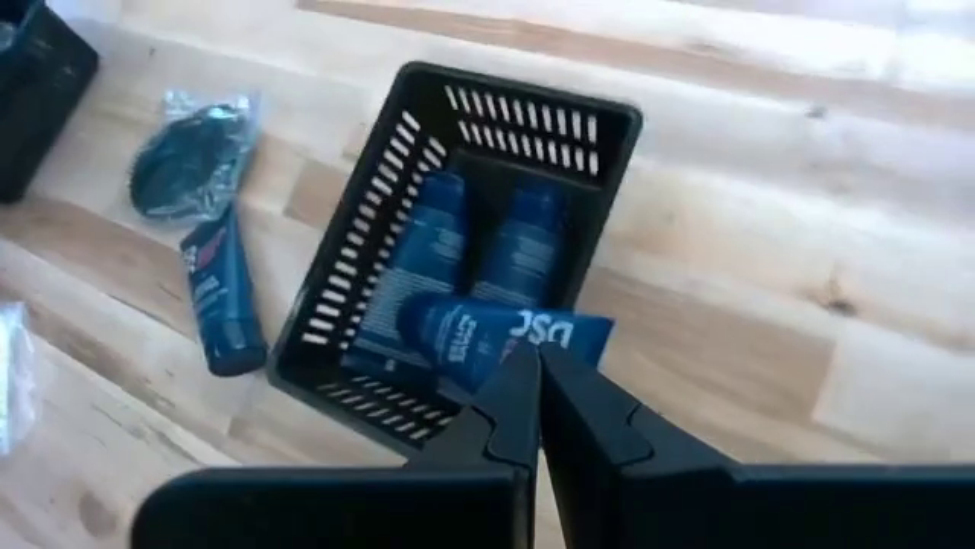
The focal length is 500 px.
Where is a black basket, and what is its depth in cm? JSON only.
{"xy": [492, 128], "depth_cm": 23.9}
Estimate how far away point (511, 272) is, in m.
0.22
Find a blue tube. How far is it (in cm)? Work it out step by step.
Pixel: (232, 337)
Endpoints: (194, 299), (252, 286)
Apparent size = sqrt((252 - 194)^2 + (299 - 286)^2) = 59 px
Real size: about 3.1 cm
Distance from the camera = focal length * real size / apparent size = 500 * 3.1 / 59 = 26.3 cm
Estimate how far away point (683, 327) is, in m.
0.22
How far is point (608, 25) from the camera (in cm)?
26.2
